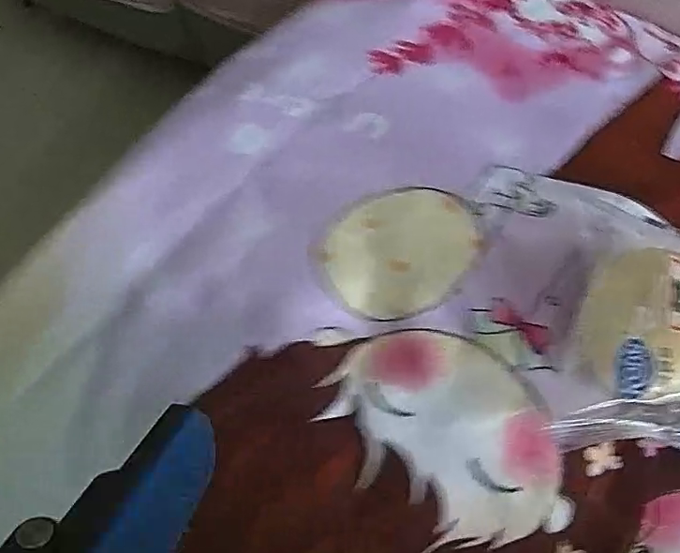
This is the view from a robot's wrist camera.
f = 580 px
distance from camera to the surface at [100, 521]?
Looks like 77 mm.
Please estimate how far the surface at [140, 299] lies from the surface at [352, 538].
It comes to 128 mm.
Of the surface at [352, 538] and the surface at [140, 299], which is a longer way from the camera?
The surface at [140, 299], I'd say.
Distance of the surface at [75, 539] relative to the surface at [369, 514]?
About 129 mm apart.
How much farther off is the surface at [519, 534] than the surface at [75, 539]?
It's 105 mm deeper.
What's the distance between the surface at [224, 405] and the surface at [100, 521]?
It comes to 131 mm.
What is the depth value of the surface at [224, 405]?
About 207 mm.
